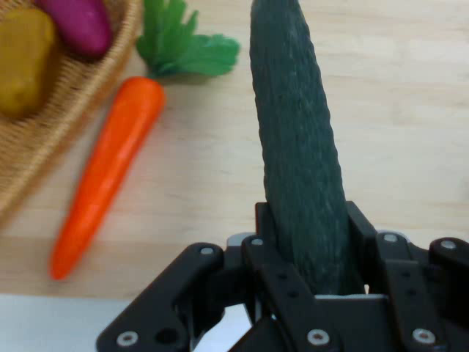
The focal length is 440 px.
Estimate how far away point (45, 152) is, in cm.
32.8
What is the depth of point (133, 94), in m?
0.37
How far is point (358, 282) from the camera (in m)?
0.16
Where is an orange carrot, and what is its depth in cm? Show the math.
Pixel: (106, 177)
Edge pixels: (52, 276), (150, 79)
Apparent size = sqrt((150 - 52)^2 + (276 - 79)^2) = 220 px
Real size ≈ 17.6 cm
Distance = focal length * real size / apparent size = 440 * 17.6 / 220 = 35.2 cm
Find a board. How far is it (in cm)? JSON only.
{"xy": [410, 109], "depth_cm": 42.5}
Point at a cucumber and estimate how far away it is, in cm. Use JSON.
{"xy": [297, 147], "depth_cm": 17.3}
